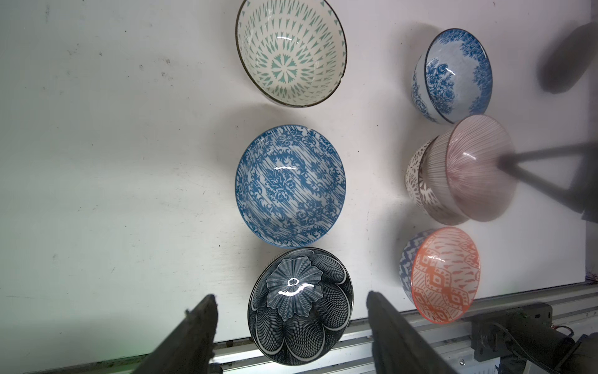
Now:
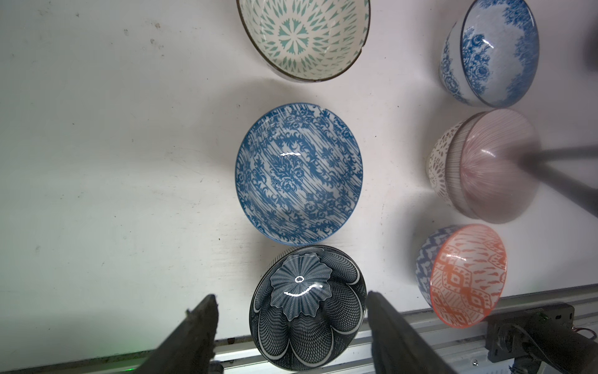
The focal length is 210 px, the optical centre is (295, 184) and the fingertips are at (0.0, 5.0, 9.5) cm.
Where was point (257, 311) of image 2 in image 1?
[255, 310]
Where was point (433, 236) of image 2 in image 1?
[413, 239]
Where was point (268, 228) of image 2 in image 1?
[264, 233]
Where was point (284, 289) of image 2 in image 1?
[279, 290]
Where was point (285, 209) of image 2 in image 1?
[279, 217]
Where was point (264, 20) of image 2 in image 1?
[259, 56]
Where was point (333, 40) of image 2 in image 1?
[317, 71]
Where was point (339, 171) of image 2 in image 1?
[326, 182]
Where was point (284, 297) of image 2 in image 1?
[279, 299]
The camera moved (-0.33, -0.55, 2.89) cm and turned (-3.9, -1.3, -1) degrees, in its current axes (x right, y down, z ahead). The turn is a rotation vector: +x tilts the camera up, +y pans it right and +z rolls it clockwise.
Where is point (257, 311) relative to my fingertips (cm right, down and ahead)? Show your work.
In image 1: (255, 310)
Lens distortion: small
Without the rotation = (255, 310) rotated by (3.9, 1.3, 1) degrees = (259, 290)
Parallax in y = 290 − 311 = -21 px
Pixels from centre = 290 − 184 = 106 px
Depth = (focal length × move down − pixels from centre × move ahead) / parallax = (210 × (-0.55) − 106 × 2.89) / (-21) = (-115.5 − 306.34) / (-21) = -421.84 / (-21) = 20.1 cm
Right of the camera ≈ -3.6 cm
Down from the camera ≈ 11.4 cm
From the fingertips = (right, down, depth) − fingertips = (-3.6, 11.4, 20.1) − (0.0, 5.0, 9.5) = (-3.6, 6.4, 10.6) cm
Between the fingers? no
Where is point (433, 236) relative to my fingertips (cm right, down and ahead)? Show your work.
In image 1: (413, 239)
Lens distortion: small
Without the rotation = (413, 239) rotated by (3.9, 1.3, 1) degrees = (417, 227)
Parallax in x = 417 − 433 = -16 px
Pixels from centre = 417 − 295 = 122 px
Depth = (focal length × move right − pixels from centre × move ahead) / parallax = (210 × (-0.33) − 122 × 2.89) / (-16) = (-69.3 − 352.58) / (-16) = -421.88 / (-16) = 26.4 cm
Right of the camera ≈ 17.4 cm
Down from the camera ≈ 6.1 cm
From the fingertips = (right, down, depth) − fingertips = (17.4, 6.1, 26.4) − (0.0, 5.0, 9.5) = (17.4, 1.1, 16.9) cm
Between the fingers? no
